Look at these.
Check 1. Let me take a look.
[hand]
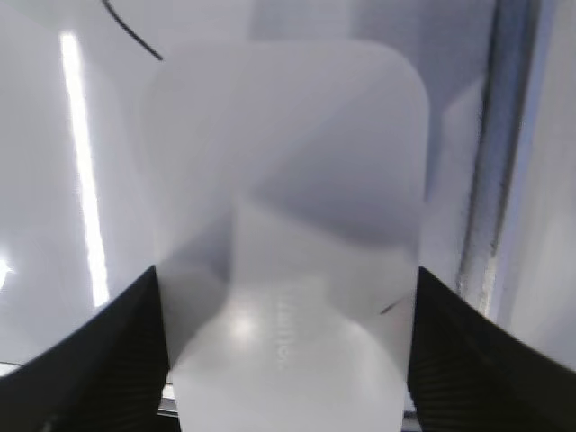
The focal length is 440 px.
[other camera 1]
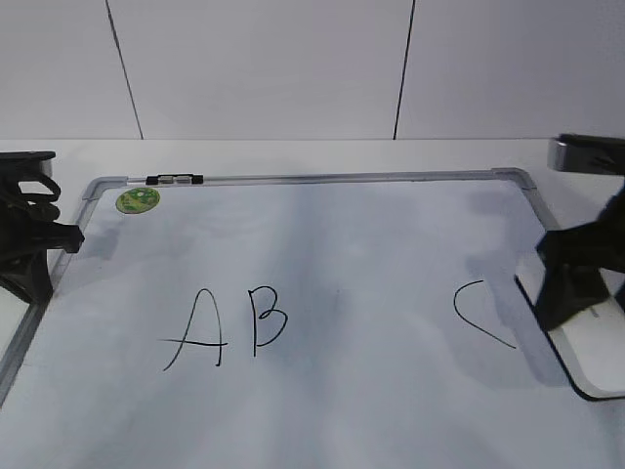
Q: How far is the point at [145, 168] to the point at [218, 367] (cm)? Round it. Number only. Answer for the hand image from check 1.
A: 13
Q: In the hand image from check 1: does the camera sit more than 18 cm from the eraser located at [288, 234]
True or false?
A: false
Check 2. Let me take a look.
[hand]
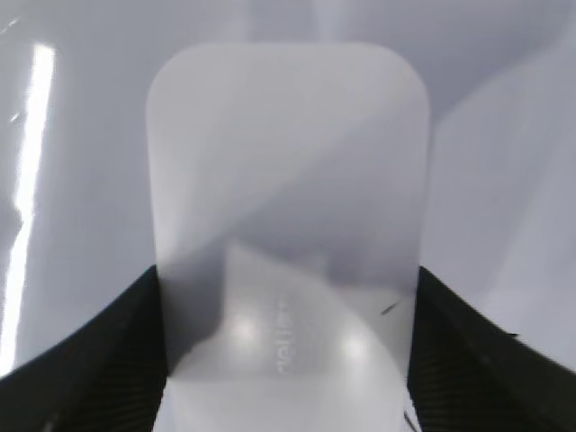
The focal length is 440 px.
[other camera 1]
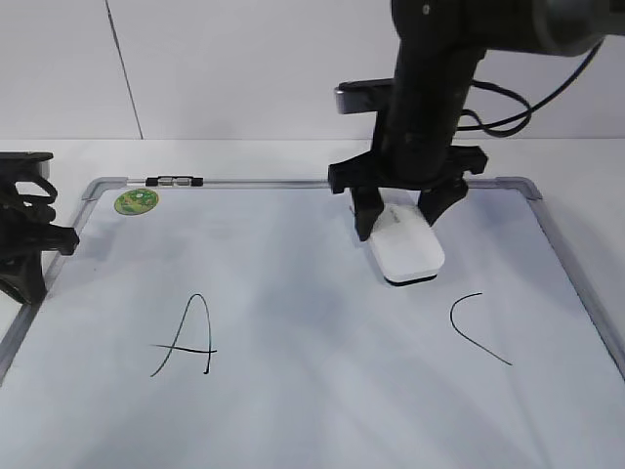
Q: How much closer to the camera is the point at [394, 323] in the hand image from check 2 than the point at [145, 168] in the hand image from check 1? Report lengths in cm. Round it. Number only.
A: 11
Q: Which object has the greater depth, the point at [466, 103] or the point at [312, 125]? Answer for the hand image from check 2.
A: point at [466, 103]
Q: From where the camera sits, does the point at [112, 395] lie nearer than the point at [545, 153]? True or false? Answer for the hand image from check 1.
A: true
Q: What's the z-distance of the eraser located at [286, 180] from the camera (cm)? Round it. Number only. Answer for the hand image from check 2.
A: 9
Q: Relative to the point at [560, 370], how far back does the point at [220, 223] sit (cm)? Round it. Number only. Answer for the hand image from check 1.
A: 2
